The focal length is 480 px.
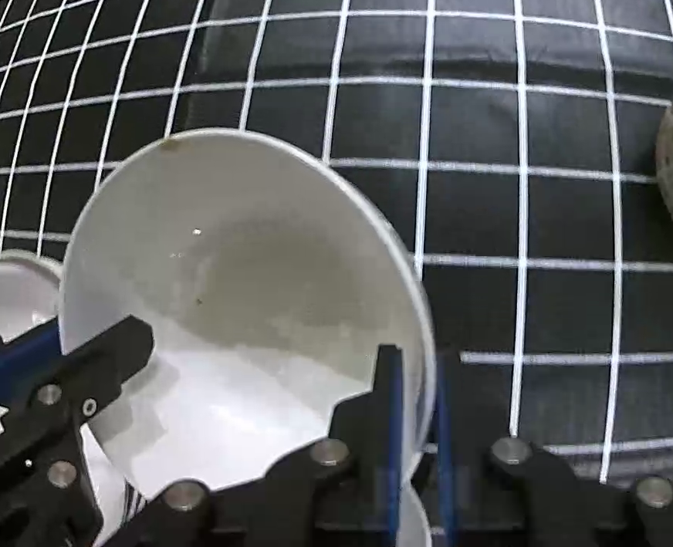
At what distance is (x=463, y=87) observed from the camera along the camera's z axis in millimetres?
256

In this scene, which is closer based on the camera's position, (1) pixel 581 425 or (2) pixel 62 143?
(1) pixel 581 425

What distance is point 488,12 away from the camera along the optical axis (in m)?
0.26

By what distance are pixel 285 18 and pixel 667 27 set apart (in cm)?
26.5

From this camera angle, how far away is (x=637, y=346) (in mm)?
224

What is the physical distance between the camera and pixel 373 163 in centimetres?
26.3

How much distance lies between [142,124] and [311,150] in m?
0.13

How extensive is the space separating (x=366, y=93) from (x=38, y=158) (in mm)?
267

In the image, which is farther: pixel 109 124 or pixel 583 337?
pixel 109 124

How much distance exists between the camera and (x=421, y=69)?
10.32 inches

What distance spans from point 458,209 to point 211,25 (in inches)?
8.47

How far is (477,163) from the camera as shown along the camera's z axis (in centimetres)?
25.1

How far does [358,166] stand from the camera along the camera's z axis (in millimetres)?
265

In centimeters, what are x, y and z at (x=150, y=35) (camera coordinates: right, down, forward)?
(-14.7, -17.4, 30.5)

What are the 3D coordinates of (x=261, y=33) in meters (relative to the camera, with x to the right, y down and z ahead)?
(-0.056, -0.158, 0.286)

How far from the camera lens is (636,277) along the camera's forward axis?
22.7 cm

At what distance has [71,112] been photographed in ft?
1.03

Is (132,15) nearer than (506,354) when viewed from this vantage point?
No

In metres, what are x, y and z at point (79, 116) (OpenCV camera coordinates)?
(-0.205, -0.115, 0.313)

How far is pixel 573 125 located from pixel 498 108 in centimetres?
4.6

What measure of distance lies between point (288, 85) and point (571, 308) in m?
0.21
